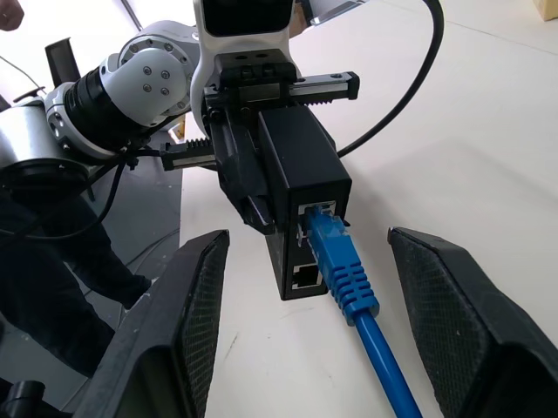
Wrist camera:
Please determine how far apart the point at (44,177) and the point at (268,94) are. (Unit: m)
0.192 m.
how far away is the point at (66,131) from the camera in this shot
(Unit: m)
0.244 m.
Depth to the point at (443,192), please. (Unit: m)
0.237 m.
